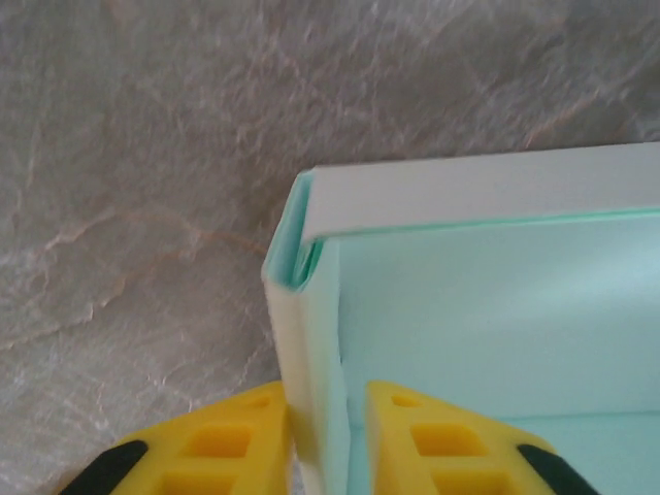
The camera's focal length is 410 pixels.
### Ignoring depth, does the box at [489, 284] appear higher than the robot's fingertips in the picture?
yes

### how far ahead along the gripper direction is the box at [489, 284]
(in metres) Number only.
0.03

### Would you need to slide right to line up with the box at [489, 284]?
yes

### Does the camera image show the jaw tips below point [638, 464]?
no

